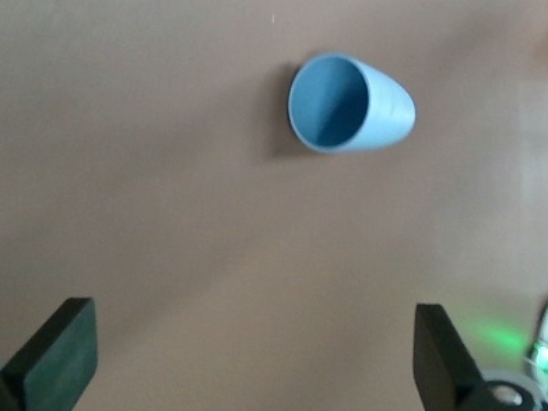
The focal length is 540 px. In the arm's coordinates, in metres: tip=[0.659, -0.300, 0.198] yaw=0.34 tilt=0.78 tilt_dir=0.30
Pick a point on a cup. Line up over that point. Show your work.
Cup: at (350, 104)
Going straight down, the gripper lands at: (22, 213)
Offset right in the image ≈ 0.268 m
Offset up in the image ≈ 0.047 m
Image right, in the arm's axes = (cos(yaw), sin(yaw)) = (cos(0.34), sin(0.34)) = (0.943, 0.333)
Image up, in the arm's axes = (-sin(yaw), cos(yaw)) = (-0.333, 0.943)
Move = offset right × image right + offset up × image up = 0.268 × (0.943, 0.333) + 0.047 × (-0.333, 0.943) = (0.237, 0.134) m
Target = tip + move = (0.659, -0.300) + (0.237, 0.134) = (0.896, -0.166) m
Distance to move = √(0.237² + 0.134²) = 0.272 m
Lined up before moving (within 0.02 m)? 0.272 ≥ 0.02, so no
